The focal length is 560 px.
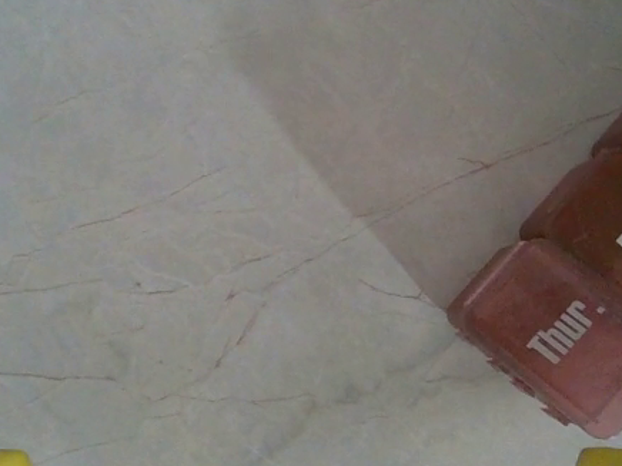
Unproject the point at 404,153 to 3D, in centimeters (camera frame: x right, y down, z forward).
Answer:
(2.5, -2.1, 15.1)

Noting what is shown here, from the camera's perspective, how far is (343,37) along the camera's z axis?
154mm

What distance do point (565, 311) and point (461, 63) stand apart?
0.235ft

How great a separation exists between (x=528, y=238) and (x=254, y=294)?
0.070 meters

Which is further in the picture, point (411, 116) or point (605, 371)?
point (411, 116)

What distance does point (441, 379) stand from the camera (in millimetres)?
146

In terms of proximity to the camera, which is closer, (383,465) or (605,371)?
(605,371)

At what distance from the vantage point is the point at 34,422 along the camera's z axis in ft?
0.475

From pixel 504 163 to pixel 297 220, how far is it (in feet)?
0.187

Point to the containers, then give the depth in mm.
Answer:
(607, 281), 124 mm

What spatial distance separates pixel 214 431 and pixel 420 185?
8.5cm

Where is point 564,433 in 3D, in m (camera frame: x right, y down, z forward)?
(0.067, 0.053, 0.145)

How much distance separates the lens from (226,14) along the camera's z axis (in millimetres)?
154

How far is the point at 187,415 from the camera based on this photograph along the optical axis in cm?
14.5

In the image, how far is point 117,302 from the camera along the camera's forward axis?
147 mm

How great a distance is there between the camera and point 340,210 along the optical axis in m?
0.150

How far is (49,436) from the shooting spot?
0.144m
